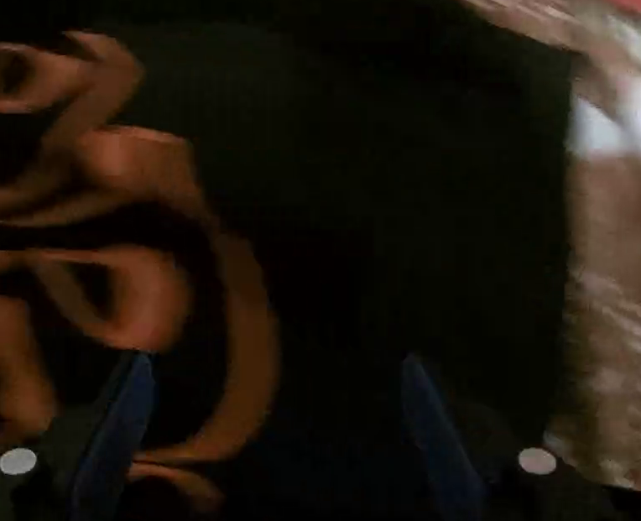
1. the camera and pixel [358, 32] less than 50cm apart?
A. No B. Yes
B
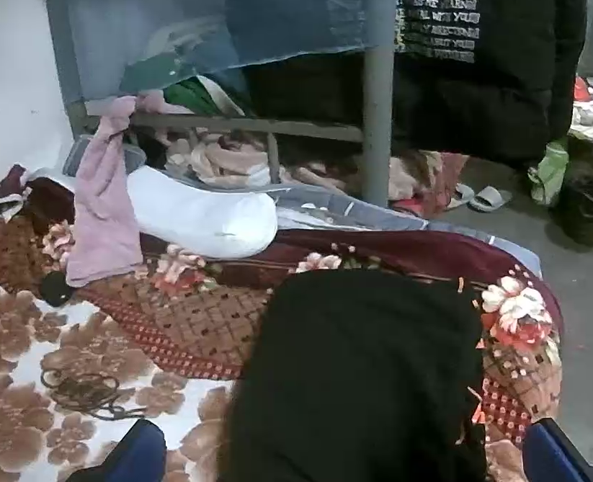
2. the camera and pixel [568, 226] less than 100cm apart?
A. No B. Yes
A
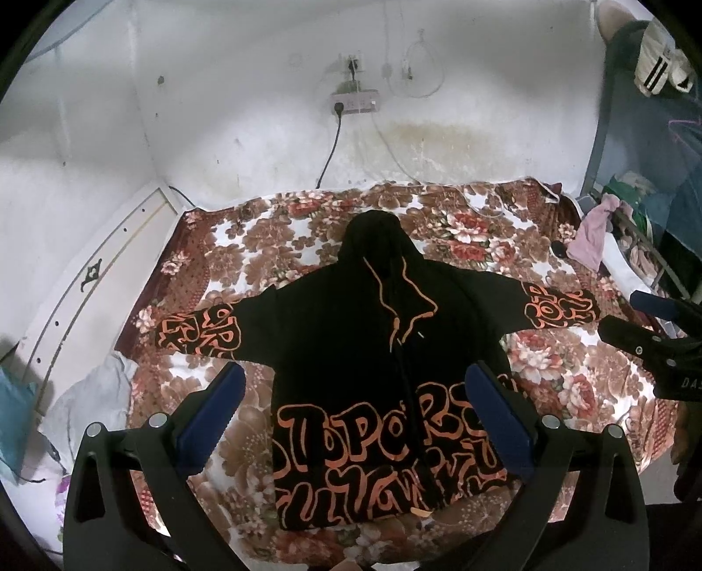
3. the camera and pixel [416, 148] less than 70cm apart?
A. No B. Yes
A
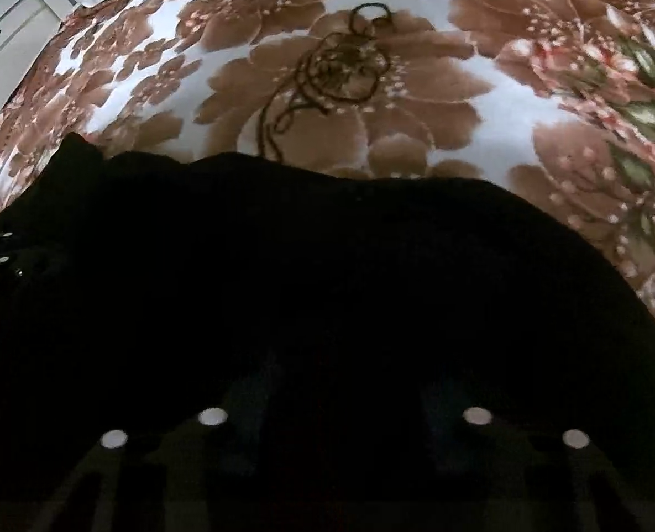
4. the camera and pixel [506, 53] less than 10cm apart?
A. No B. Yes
A
